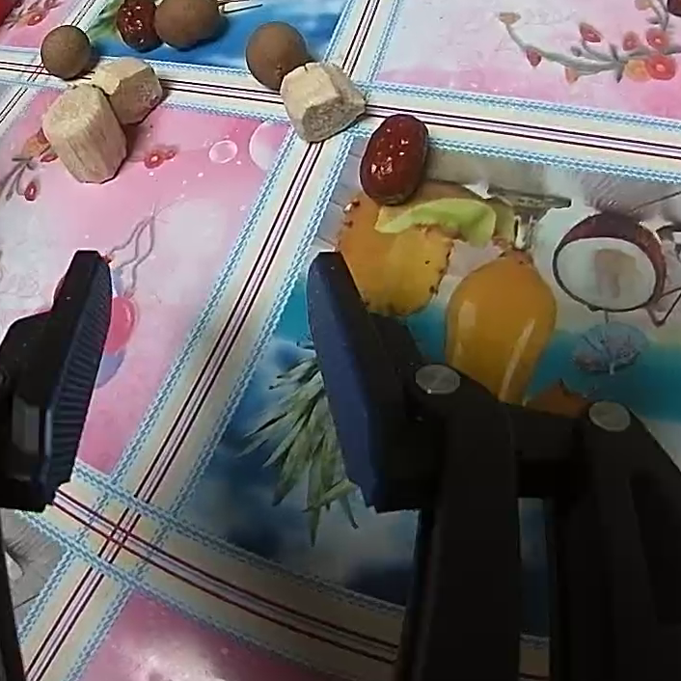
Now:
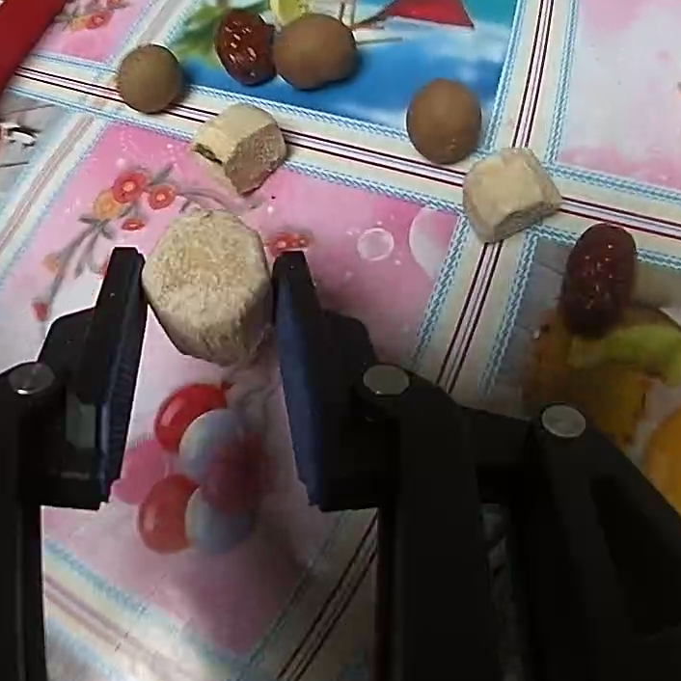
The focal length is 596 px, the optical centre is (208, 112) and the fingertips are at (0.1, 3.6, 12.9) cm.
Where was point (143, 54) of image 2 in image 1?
[58, 31]
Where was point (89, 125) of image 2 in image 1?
[23, 94]
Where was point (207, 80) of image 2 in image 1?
[113, 51]
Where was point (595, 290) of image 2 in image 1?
[386, 167]
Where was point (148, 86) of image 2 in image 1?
[62, 55]
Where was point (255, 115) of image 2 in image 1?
[138, 65]
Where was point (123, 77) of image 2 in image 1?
[45, 51]
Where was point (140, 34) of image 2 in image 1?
[66, 24]
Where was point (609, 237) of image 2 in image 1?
[400, 126]
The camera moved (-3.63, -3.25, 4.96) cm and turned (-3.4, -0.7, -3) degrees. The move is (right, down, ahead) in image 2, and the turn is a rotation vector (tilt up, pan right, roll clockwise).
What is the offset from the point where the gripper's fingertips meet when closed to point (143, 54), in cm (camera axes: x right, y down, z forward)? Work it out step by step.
Match in image 1: (58, 31)
Lens distortion: small
With the camera's turn undone = (58, 31) rotated by (3.4, 0.7, 3) degrees = (70, -13)
Parallax in x = 70 - 143 = -73 px
Pixels from centre = 70 - 208 = -138 px
Depth = (focal length · move right - pixels from centre · move ahead) / parallax = (596 · (-3.63) - (-138) · 4.96) / (-73) = (-2163.48 - (-684.48)) / (-73) = -1479 / (-73) = 20.3 cm
Right of the camera = (x - centre x) · depth / focal length = (143 - 208) · 20.3 / 596 = -2.2 cm
Down from the camera = (y - centre y) · depth / focal length = (54 - 112) · 20.3 / 596 = -2.0 cm
From the fingertips = (right, down, depth) - fingertips = (-2.2, -2.0, 20.3) - (0.1, 3.6, 12.9) = (-2.3, -5.6, 7.4) cm
If I closed now, would that point be between the fingertips? no
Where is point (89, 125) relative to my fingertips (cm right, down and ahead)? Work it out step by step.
Match in image 1: (23, 94)
Lens distortion: small
With the camera's turn undone = (23, 94) rotated by (3.4, 0.7, 3) degrees = (32, 49)
Parallax in y = 49 - 125 = -76 px
Pixels from centre = 49 - 112 = -63 px
Depth = (focal length · move down - pixels from centre · move ahead) / parallax = (596 · (-3.25) - (-63) · 4.96) / (-76) = (-1937 - (-312.48)) / (-76) = -1624.52 / (-76) = 21.4 cm
Right of the camera = (x - centre x) · depth / focal length = (89 - 208) · 21.4 / 596 = -4.3 cm
Down from the camera = (y - centre y) · depth / focal length = (125 - 112) · 21.4 / 596 = 0.5 cm
From the fingertips = (right, down, depth) - fingertips = (-4.3, 0.5, 21.4) - (0.1, 3.6, 12.9) = (-4.4, -3.1, 8.5) cm
If I closed now, would that point be between the fingertips? no
